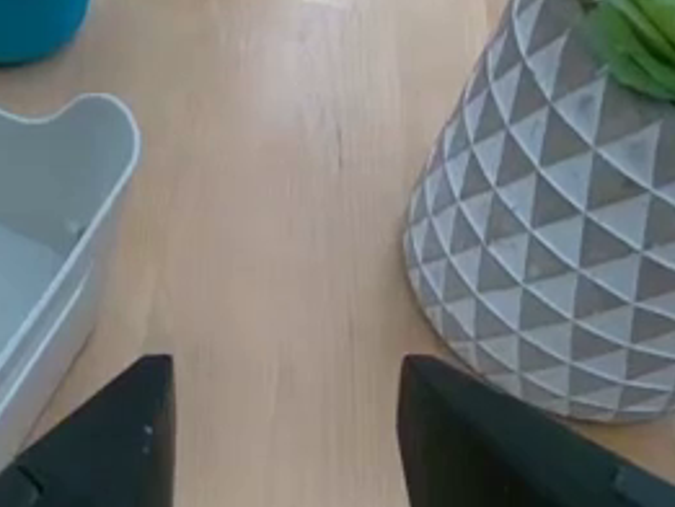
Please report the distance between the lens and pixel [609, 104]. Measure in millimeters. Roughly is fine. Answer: The depth is 215 millimeters.
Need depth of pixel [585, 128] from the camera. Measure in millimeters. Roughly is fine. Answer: Estimated at 223 millimeters.
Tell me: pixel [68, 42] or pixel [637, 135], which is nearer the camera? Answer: The closer one is pixel [637, 135].
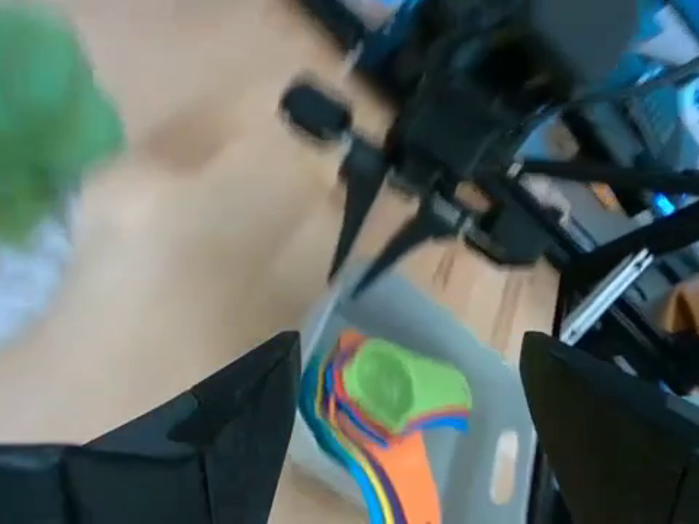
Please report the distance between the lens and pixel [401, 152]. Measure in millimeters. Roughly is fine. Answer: The depth is 291 millimeters.
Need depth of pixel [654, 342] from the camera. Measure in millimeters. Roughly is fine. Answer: Estimated at 700 millimeters.
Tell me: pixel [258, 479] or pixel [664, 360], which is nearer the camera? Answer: The closer one is pixel [258, 479].
